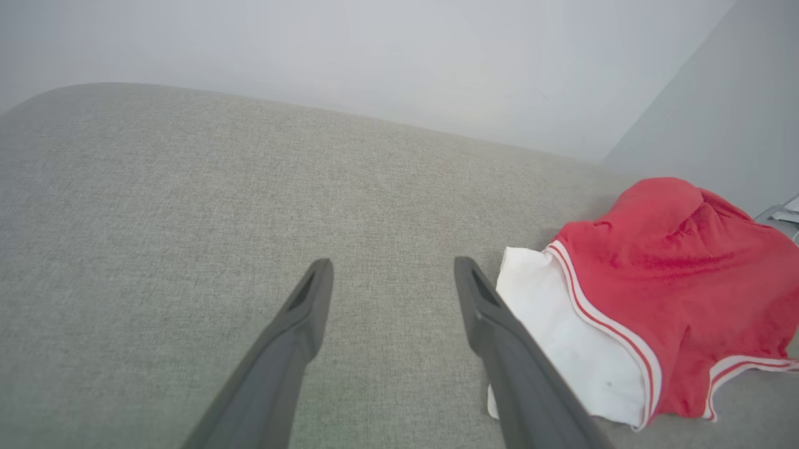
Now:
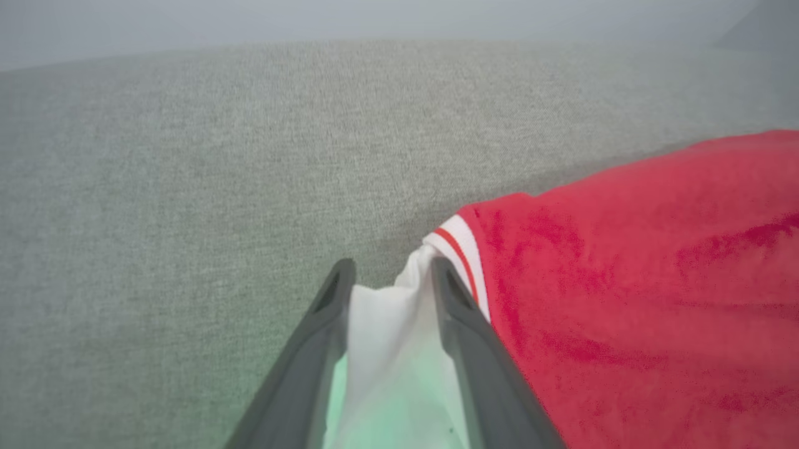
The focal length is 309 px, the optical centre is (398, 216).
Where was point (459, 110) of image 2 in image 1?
[395, 128]
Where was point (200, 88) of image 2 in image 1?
[257, 102]
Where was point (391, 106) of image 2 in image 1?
[359, 122]
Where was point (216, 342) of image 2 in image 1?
[260, 186]
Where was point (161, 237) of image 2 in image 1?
[234, 149]
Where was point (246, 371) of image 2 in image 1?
[275, 197]
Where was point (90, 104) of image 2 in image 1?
[195, 99]
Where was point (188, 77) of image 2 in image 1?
[251, 98]
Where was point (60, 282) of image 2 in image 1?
[177, 157]
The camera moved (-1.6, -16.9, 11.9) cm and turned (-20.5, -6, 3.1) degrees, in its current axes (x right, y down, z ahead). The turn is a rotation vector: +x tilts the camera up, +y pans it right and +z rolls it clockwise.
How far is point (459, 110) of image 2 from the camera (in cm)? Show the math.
Match in image 1: (395, 128)
Lens distortion: small
Corrected for the turn = (395, 128) rotated by (20.5, 6, -3.1) degrees = (421, -13)
Shift in y = -13 − 110 = -123 px
Pixels from centre = -13 − 216 = -229 px
Depth = (focal length × move down − pixels from centre × move ahead) ÷ shift = (309 × (-16.9) − (-229) × 11.9) ÷ (-123) = (-5222.1 − (-2725.1)) ÷ (-123) = -2497 ÷ (-123) = 20.3 cm
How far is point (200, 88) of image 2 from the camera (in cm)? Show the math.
Match in image 1: (257, 102)
Lens distortion: small
Corrected for the turn = (257, 102) rotated by (20.5, 6, -3.1) degrees = (258, -30)
Shift in y = -30 − 88 = -118 px
Pixels from centre = -30 − 216 = -246 px
Depth = (focal length × move down − pixels from centre × move ahead) ÷ shift = (309 × (-16.9) − (-246) × 11.9) ÷ (-118) = (-5222.1 − (-2927.4)) ÷ (-118) = -2294.7 ÷ (-118) = 19.4 cm
